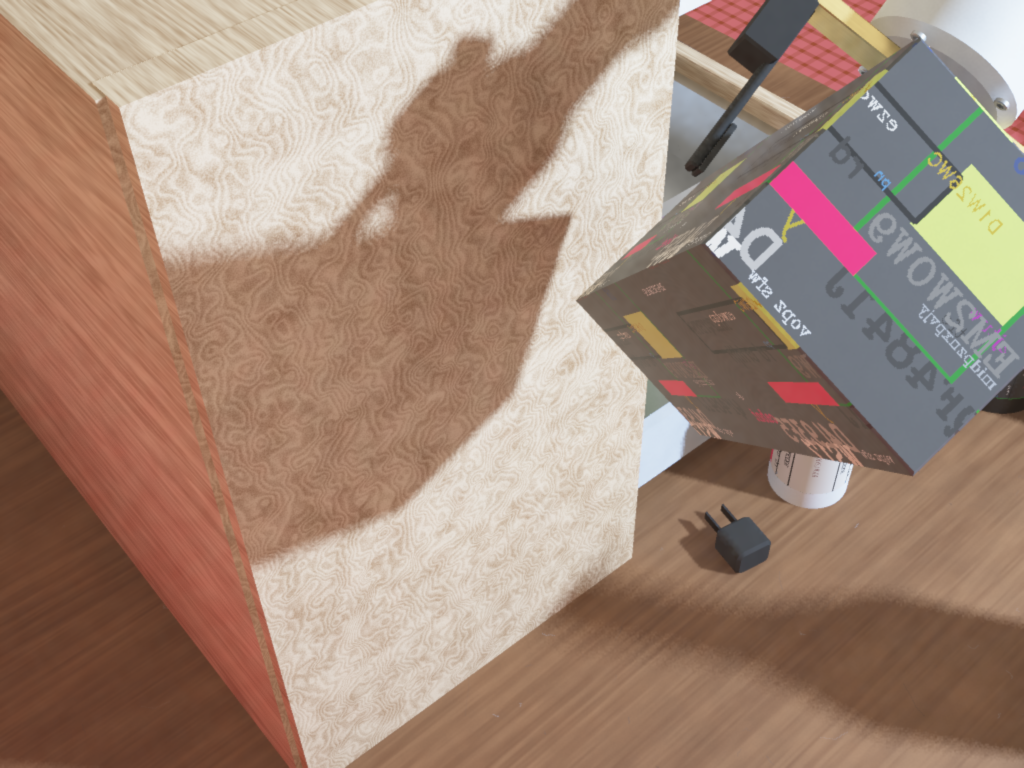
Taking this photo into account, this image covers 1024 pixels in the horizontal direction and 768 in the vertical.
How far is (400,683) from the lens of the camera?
0.684 m

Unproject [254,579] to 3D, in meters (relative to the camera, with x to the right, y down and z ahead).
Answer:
(-0.112, 0.085, 0.544)

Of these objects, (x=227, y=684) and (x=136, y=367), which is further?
(x=227, y=684)

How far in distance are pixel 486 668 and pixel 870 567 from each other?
9.85 inches

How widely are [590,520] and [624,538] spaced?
53 mm

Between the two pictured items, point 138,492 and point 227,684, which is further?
point 227,684

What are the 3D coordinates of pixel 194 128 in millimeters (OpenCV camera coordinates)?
(-100, -80, 392)

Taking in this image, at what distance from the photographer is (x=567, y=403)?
634mm

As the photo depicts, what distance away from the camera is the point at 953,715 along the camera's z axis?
0.711m

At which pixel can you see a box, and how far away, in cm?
(838, 277), 29.9 cm

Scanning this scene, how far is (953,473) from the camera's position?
83.5 centimetres

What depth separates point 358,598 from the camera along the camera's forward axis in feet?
1.992

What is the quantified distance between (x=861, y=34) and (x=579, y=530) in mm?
382

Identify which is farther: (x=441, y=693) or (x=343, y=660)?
(x=441, y=693)

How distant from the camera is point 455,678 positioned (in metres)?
0.724

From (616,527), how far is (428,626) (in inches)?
5.64

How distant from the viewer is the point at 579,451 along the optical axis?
67.0cm

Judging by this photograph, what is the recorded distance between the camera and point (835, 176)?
0.980 feet
